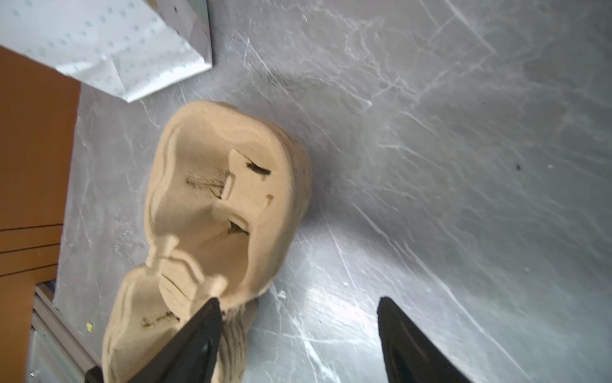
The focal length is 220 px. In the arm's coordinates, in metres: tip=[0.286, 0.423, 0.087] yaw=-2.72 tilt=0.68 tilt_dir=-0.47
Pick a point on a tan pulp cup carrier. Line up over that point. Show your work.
Tan pulp cup carrier: at (215, 199)
Spot straight below the gripper: (339, 263)
Offset right in the image ≈ -0.093 m
Offset up in the image ≈ 0.044 m
Image right, in the arm's axes = (cos(yaw), sin(yaw)) = (cos(-2.72), sin(-2.72)) = (-0.912, -0.409)
Image up, in the arm's axes = (-sin(yaw), cos(yaw)) = (0.409, -0.912)
Move = offset right × image right + offset up × image up = -0.093 × (-0.912, -0.409) + 0.044 × (0.409, -0.912) = (0.103, -0.002) m
Target = tip + move = (0.286, 0.423) + (0.103, -0.002) = (0.389, 0.421) m
Distance to move = √(0.103² + (-0.002)²) = 0.103 m
Lined up to begin with (within 0.02 m)? 0.103 ≥ 0.02, so no
